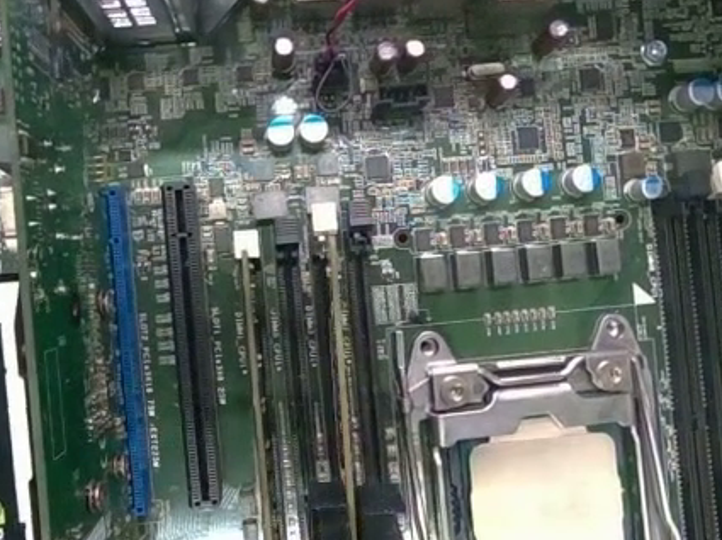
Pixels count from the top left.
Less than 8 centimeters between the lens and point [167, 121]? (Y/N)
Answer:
N
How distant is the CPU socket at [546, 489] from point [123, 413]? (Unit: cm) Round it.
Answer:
roughly 12 centimeters
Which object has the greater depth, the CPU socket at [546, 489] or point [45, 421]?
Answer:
Probably the CPU socket at [546, 489].
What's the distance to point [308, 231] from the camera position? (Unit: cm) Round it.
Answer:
Approximately 19 centimeters.
